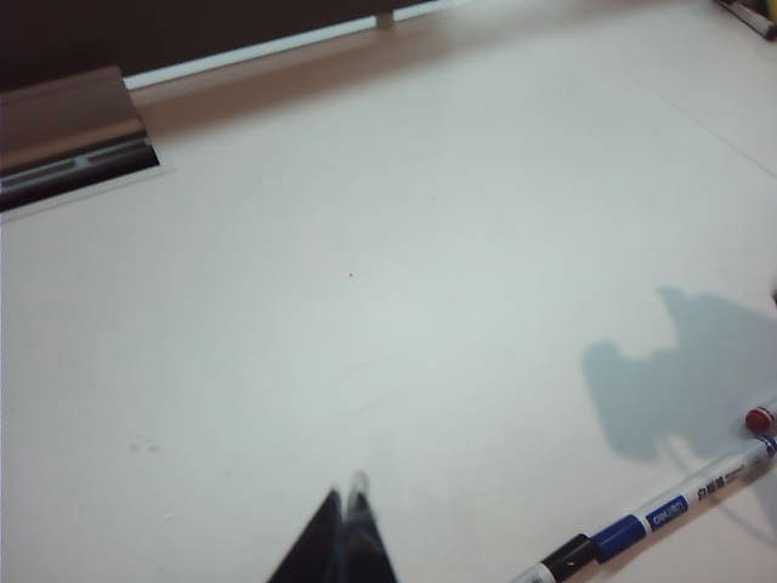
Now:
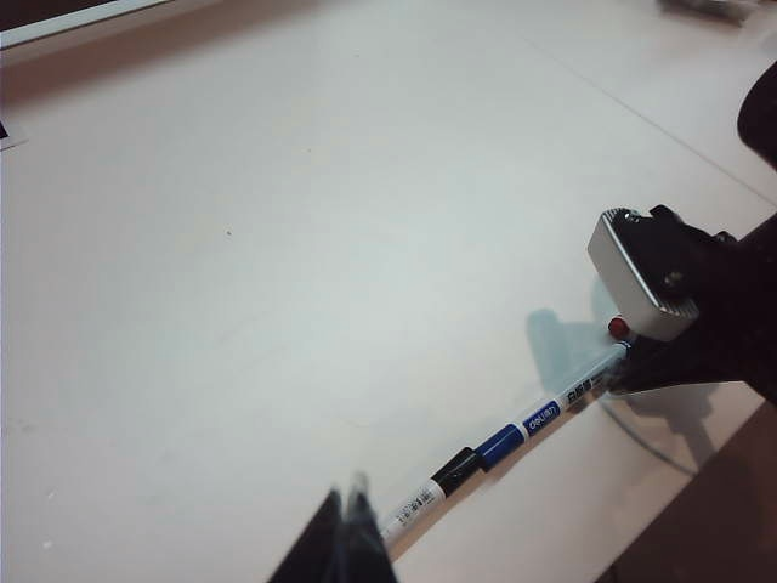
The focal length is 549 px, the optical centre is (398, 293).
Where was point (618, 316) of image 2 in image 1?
[758, 408]
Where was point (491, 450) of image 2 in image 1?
[608, 540]
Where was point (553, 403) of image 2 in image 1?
[680, 498]
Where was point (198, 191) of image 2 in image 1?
[323, 230]
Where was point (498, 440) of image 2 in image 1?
[617, 530]
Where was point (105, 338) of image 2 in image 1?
[229, 367]
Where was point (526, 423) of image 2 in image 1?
[649, 516]
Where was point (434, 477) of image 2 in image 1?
[544, 562]
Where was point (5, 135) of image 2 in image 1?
[157, 163]
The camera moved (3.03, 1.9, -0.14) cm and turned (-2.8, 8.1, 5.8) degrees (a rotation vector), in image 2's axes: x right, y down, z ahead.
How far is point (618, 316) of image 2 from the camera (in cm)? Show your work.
Same point in image 1: (758, 408)
Lens distortion: small
Without the rotation = (758, 408) rotated by (2.8, -8.1, -5.8) degrees = (661, 343)
Parallax in x = 661 - 618 = 43 px
Pixels from centre = 661 - 398 = 263 px
Depth = (focal length * move right - pixels from centre * move ahead) / parallax = (549 * 3.03 - 263 * (-0.14)) / 43 = (1663.47 - (-36.82)) / 43 = 1700.29 / 43 = 39.5 cm
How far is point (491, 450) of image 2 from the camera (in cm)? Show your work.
Same point in image 1: (608, 540)
Lens distortion: small
Without the rotation = (608, 540) rotated by (2.8, -8.1, -5.8) degrees = (541, 481)
Parallax in x = 541 - 491 = 50 px
Pixels from centre = 541 - 398 = 143 px
Depth = (focal length * move right - pixels from centre * move ahead) / parallax = (549 * 3.03 - 143 * (-0.14)) / 50 = (1663.47 - (-20.02)) / 50 = 1683.49 / 50 = 33.7 cm
